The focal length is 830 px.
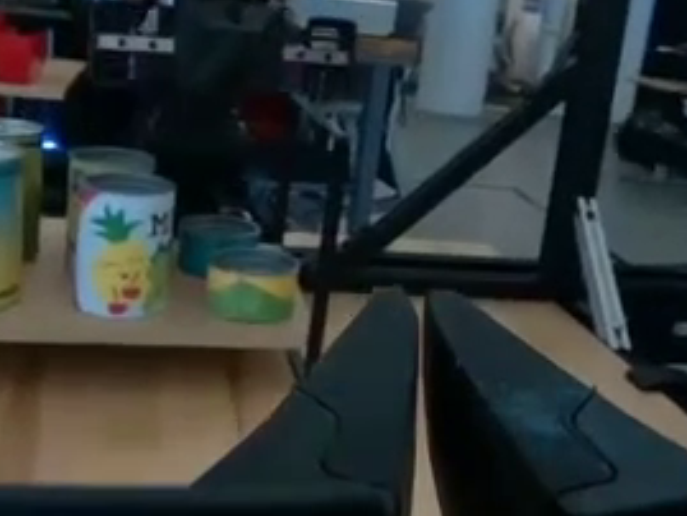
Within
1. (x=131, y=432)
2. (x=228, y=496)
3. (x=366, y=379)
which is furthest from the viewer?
(x=131, y=432)

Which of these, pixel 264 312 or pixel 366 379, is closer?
pixel 366 379

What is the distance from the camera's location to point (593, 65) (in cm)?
75.1

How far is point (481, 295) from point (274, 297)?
0.309 meters

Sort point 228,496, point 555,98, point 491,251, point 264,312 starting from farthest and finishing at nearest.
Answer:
point 491,251 → point 555,98 → point 264,312 → point 228,496

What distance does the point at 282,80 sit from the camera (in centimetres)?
57.3

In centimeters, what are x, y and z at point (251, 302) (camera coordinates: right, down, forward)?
(-6.2, 2.9, 56.8)

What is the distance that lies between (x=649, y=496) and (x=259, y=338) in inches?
20.07

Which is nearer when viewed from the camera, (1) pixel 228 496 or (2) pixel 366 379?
(1) pixel 228 496

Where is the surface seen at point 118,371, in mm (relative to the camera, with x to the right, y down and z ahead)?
(-154, 77, 578)

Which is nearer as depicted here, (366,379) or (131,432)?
(366,379)

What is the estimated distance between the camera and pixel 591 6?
732mm

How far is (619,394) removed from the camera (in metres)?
0.649

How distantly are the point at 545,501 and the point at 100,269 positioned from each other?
511 millimetres

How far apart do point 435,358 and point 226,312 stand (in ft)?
1.605

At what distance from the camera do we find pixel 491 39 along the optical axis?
465.6 centimetres

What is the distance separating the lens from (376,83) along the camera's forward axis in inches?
101.43

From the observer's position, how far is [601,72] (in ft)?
2.474

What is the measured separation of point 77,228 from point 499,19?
4437 millimetres

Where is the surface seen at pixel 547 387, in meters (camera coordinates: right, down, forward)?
(0.019, 0.012, 0.077)

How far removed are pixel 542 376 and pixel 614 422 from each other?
0.010 meters

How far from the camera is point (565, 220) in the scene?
81.2cm

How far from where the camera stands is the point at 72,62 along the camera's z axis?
2.509 m
